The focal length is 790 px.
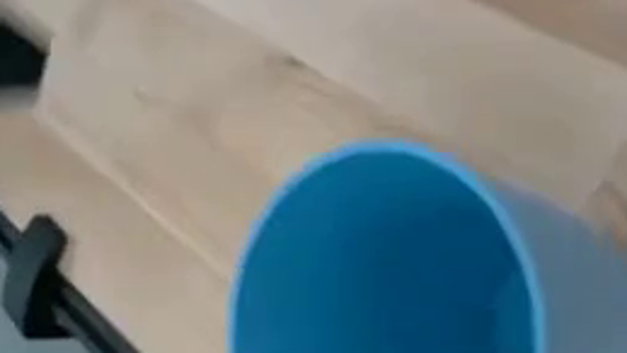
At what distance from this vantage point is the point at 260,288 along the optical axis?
186 mm

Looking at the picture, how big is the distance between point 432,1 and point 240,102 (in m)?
0.092

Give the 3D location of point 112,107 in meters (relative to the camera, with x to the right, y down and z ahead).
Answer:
(-0.094, -0.031, 0.400)

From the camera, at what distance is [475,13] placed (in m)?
0.255

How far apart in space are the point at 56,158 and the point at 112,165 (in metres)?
0.049

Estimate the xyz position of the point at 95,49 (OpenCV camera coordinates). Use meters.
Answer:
(-0.100, -0.058, 0.397)

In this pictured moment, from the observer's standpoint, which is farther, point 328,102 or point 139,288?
point 139,288

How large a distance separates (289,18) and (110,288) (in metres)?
0.163

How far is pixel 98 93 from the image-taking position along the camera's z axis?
0.409 meters

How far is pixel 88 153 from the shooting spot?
0.411 m

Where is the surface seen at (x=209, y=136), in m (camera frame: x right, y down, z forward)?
(-0.043, -0.016, 0.348)

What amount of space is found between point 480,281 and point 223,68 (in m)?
0.156

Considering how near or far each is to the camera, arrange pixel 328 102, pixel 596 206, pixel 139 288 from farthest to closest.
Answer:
pixel 139 288, pixel 328 102, pixel 596 206

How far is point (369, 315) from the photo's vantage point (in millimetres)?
201

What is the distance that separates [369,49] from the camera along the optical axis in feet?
0.924

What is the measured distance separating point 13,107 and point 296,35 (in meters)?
0.223

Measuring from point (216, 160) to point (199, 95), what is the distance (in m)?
0.027

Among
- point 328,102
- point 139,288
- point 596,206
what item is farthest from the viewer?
point 139,288

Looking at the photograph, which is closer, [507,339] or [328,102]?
[507,339]

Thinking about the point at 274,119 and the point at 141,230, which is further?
the point at 141,230

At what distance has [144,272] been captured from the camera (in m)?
0.370

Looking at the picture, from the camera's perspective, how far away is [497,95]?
24.6cm

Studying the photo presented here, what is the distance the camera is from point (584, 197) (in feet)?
0.728
